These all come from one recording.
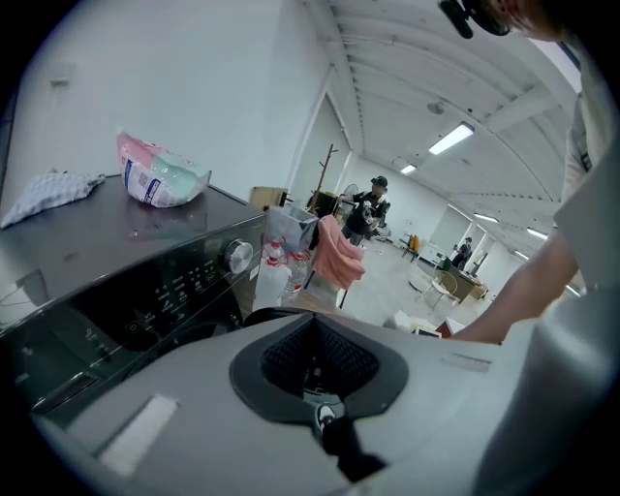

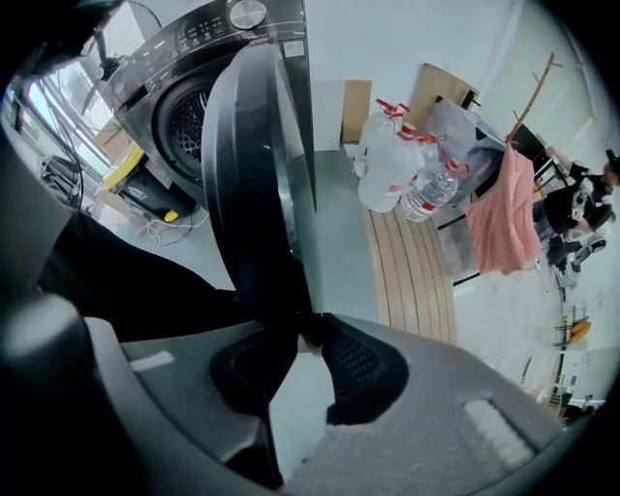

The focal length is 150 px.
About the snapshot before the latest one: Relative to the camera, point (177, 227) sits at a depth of 16.1 centimetres.
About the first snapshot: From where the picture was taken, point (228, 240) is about 22.2 centimetres away.
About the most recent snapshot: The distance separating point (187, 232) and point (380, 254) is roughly 120.1 centimetres.
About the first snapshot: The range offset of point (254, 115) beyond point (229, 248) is 55.3 centimetres.
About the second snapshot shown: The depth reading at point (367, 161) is 67.8 centimetres.
